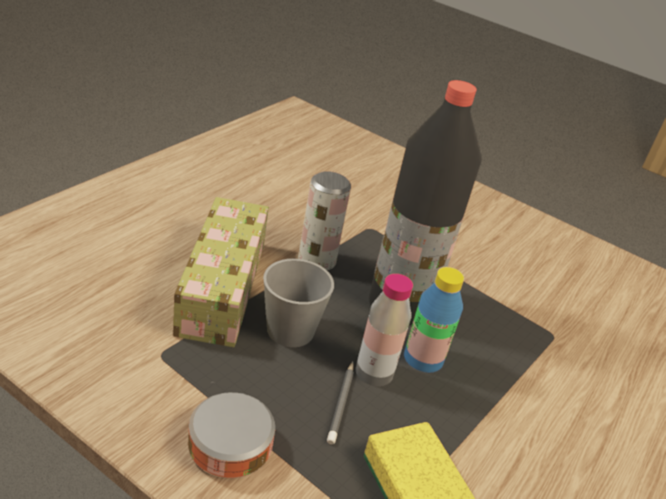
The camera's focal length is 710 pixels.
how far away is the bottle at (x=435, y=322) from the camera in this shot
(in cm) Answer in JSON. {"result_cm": 81}
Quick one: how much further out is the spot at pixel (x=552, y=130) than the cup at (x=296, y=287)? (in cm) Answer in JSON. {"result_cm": 290}
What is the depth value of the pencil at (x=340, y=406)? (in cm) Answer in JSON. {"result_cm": 78}
